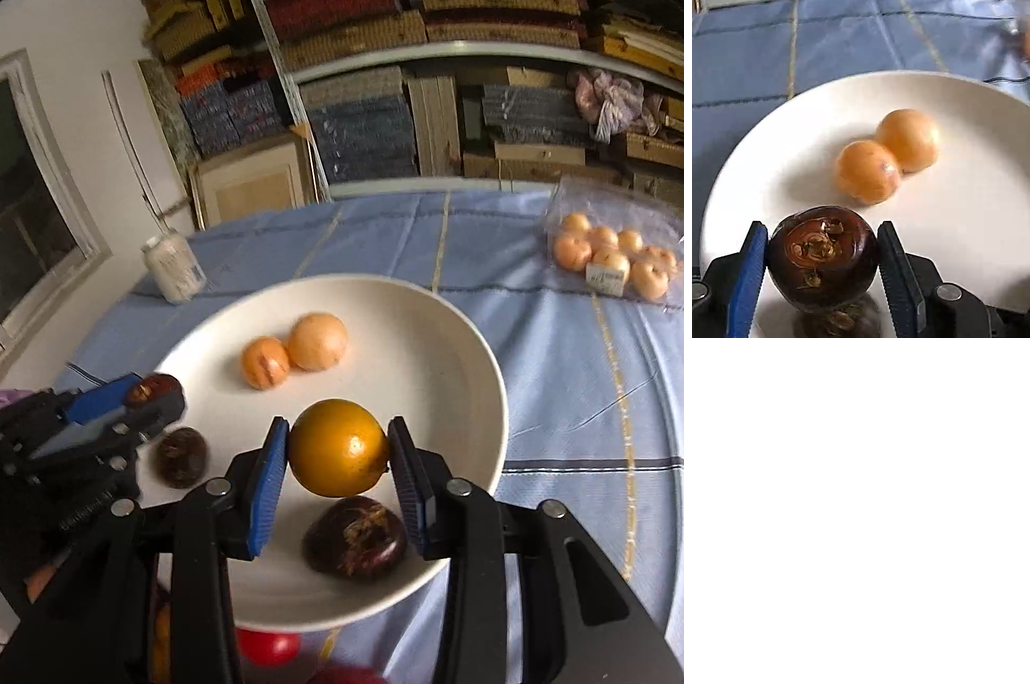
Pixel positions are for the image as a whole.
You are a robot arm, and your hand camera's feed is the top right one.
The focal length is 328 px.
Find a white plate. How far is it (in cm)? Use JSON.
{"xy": [981, 104], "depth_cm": 23.4}
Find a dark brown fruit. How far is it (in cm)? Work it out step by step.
Pixel: (823, 256)
Opposite edges: (770, 276), (875, 239)
Size in the image = sqrt((875 - 770)**2 + (276 - 239)**2) = 111 px
True size ~ 3.9 cm
Depth = focal length * true size / size in the image = 328 * 3.9 / 111 = 11.5 cm
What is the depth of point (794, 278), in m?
0.10
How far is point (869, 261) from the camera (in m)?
0.11
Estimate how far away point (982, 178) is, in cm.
20.7
